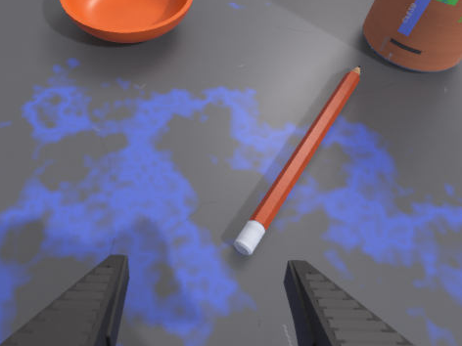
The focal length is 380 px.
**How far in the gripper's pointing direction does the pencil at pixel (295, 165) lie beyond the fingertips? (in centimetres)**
Roughly 8.4 centimetres.

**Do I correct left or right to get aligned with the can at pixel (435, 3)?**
Right.

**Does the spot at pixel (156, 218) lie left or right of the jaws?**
Left.

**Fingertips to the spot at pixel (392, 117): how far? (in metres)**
Roughly 0.169 metres.

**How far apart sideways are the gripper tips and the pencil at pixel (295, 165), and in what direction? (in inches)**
1.9 inches to the right.

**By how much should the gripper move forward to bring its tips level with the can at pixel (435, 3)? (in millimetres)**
Roughly 141 millimetres.

